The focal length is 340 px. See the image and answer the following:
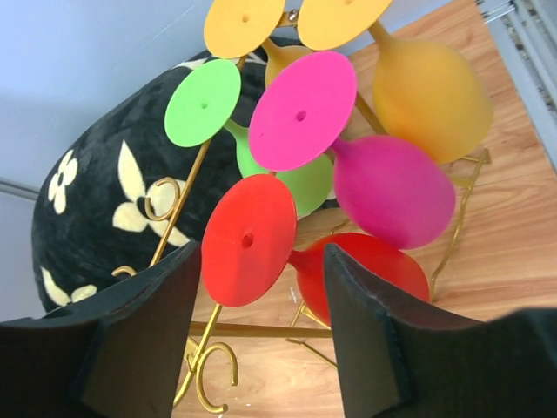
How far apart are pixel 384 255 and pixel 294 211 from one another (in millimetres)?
109

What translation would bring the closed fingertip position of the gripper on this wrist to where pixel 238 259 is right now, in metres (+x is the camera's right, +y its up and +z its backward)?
(-0.014, -0.009, -0.037)

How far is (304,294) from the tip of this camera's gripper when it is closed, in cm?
9.8

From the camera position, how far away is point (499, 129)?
0.446 meters

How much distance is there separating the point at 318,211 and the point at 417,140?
0.296m

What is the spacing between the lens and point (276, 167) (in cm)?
18.5

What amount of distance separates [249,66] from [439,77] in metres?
0.352

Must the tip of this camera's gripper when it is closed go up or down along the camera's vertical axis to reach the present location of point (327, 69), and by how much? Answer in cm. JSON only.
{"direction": "up", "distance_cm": 9.5}

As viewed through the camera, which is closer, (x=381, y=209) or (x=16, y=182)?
(x=381, y=209)

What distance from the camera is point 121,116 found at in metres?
0.523

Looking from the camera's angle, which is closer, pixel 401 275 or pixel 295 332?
pixel 401 275

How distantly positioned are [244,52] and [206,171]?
0.698 feet

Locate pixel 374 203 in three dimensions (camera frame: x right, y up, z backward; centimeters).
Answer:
(7.0, 0.2, -23.9)

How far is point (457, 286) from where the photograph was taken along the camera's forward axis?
1.385 feet

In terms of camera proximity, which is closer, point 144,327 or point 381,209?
point 144,327

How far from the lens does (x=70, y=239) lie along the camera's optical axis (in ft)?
1.851

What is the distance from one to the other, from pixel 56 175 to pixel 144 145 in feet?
0.817

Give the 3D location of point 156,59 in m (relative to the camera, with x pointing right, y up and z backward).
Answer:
(-0.217, 0.267, -0.610)

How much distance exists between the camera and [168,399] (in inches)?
3.88

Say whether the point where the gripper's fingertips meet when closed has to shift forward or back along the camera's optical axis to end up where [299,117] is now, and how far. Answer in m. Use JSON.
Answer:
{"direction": "forward", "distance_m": 0.045}

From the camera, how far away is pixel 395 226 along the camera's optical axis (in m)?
0.252

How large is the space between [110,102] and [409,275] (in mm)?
680

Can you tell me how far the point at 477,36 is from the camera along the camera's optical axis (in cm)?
50.1

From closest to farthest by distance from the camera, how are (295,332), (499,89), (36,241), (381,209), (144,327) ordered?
1. (144,327)
2. (381,209)
3. (295,332)
4. (499,89)
5. (36,241)

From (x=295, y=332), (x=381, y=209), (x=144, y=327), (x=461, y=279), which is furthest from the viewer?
(x=461, y=279)

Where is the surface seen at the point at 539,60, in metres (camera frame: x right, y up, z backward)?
(0.369, 0.205, -0.470)

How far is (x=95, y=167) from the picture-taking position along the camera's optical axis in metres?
0.521
